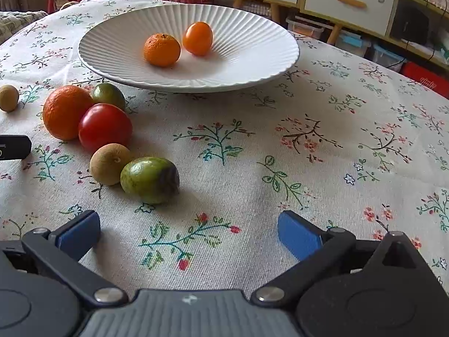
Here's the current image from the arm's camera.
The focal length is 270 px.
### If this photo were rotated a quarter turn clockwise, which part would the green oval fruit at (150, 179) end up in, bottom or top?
top

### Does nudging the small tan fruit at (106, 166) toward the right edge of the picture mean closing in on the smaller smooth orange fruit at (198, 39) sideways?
yes

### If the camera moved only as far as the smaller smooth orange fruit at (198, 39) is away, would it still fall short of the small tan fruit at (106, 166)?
no

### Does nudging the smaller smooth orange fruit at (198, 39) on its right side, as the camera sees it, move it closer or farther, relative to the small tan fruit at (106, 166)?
closer

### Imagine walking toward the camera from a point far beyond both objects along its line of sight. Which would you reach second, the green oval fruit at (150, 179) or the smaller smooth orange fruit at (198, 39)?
the green oval fruit

